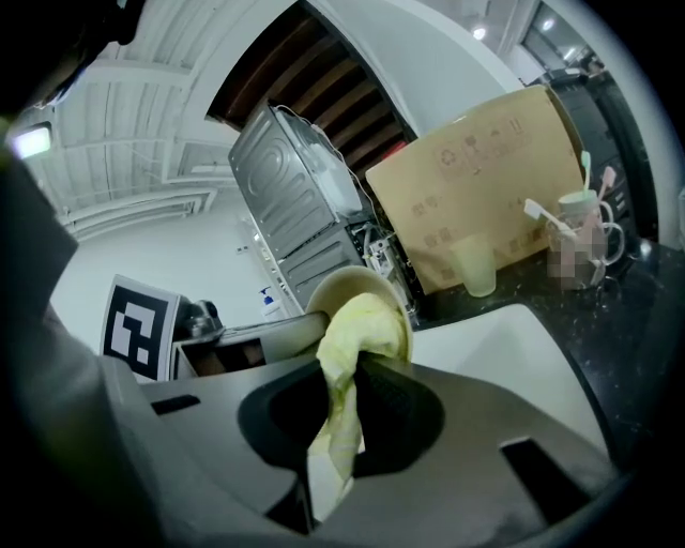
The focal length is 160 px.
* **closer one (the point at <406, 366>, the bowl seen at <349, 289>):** The point at <406, 366>
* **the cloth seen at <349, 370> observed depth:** 86 millimeters
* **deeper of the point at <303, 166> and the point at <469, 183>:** The point at <303, 166>
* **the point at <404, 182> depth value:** 301 millimeters
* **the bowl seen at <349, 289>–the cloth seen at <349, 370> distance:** 77 millimeters
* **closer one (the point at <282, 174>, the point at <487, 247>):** The point at <487, 247>
